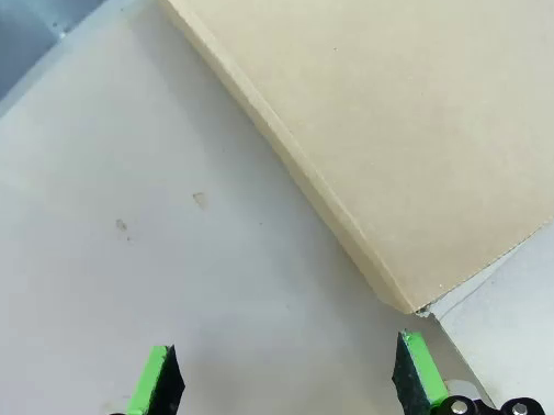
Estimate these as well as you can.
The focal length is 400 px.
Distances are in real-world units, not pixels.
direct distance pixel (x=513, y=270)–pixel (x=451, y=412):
7.0 cm
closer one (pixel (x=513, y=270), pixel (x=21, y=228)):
Pixel (x=513, y=270)
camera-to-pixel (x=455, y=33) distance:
11.4 cm
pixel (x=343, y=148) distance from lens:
13.3 cm
